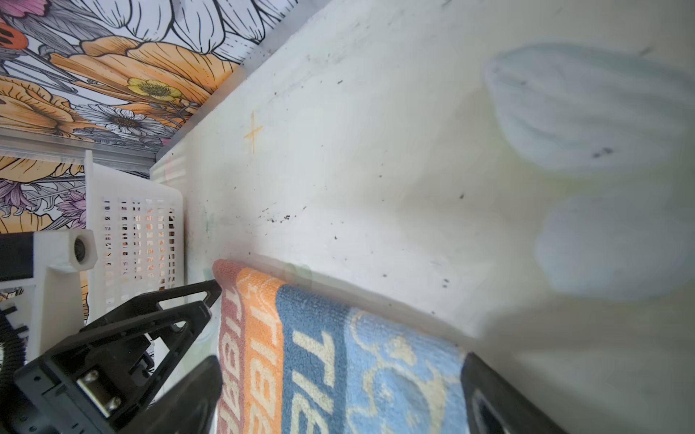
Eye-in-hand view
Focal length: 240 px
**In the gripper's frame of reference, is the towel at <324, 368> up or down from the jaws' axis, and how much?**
down by 5.2 centimetres

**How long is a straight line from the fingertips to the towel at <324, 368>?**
6.4 centimetres

